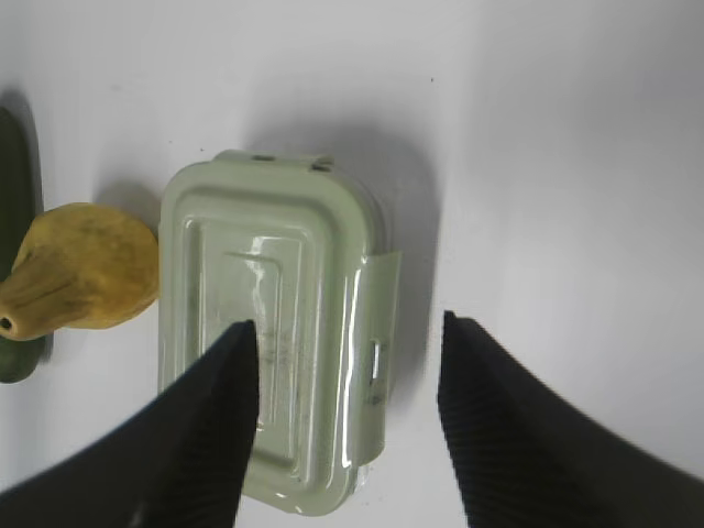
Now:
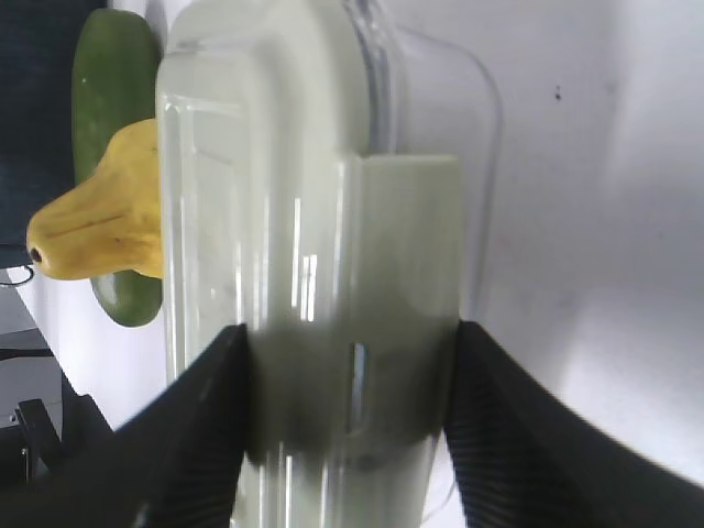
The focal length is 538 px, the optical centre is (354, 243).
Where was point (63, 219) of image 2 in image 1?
[24, 292]
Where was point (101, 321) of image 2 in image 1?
out of view
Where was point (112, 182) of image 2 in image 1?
[54, 258]
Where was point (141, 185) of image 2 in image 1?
[81, 259]
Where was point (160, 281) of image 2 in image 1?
[40, 336]
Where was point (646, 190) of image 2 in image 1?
[420, 240]
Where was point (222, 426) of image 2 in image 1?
on the gripper
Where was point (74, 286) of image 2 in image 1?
out of view
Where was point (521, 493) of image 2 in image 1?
on the gripper
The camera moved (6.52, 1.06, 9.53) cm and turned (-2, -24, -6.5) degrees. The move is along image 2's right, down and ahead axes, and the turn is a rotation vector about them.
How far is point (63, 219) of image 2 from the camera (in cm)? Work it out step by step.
Match in image 1: (24, 292)
Lens distortion: small
Without the rotation = (24, 292) rotated by (2, 24, 6.5) degrees = (281, 247)
Parallax in x = 281 - 63 = 218 px
Pixels from centre = 281 - 354 = -73 px
Depth = (focal length * move right - pixels from centre * move ahead) / parallax = (538 * 6.52 - (-73) * 9.53) / 218 = (3507.76 - (-695.69)) / 218 = 4203.45 / 218 = 19.3 cm
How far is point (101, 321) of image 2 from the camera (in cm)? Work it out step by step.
Match in image 1: out of view, so can't triangulate
Estimated depth ≈ 44.0 cm
